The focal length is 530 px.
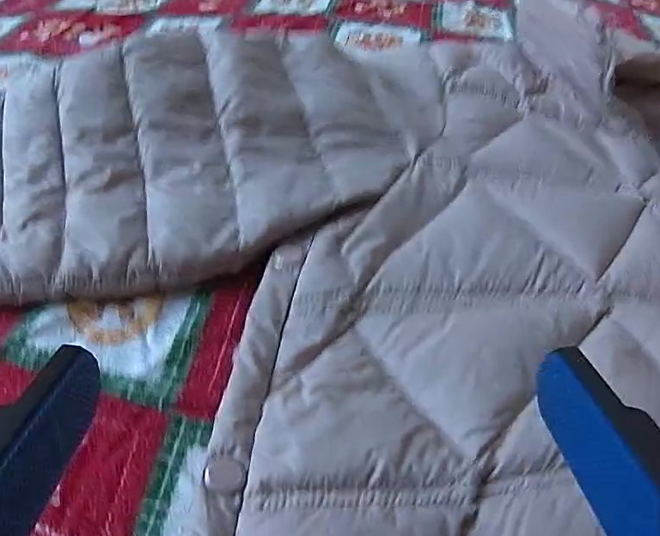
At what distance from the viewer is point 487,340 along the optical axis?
0.192 metres

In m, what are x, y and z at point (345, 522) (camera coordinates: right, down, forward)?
(0.005, 0.077, 0.146)

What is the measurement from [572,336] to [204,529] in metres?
0.149

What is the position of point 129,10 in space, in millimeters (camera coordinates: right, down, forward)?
(-198, -248, 450)

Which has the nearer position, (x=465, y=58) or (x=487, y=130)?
(x=487, y=130)

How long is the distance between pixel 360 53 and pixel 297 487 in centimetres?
27.7

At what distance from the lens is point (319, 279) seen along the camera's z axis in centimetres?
21.3

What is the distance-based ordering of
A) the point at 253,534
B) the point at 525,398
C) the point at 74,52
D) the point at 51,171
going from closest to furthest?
the point at 253,534 < the point at 525,398 < the point at 51,171 < the point at 74,52

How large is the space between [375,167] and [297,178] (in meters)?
0.038

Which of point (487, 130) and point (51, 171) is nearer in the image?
point (51, 171)

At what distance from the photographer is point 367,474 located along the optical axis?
0.527ft

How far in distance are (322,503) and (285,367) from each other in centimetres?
5.5

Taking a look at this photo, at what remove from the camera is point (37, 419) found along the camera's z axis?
7.9 cm

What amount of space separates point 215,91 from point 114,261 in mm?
99

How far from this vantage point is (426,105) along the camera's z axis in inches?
11.42

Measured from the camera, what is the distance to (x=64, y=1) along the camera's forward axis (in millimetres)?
472

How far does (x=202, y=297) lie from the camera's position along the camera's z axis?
0.231m

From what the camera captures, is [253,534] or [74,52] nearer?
[253,534]

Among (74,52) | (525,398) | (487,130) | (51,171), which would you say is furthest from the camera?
(74,52)

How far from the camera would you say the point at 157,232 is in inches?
8.94

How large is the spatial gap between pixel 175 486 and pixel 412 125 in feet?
0.677

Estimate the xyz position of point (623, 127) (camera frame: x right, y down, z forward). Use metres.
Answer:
(0.191, -0.085, 0.298)

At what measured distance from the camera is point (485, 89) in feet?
1.030
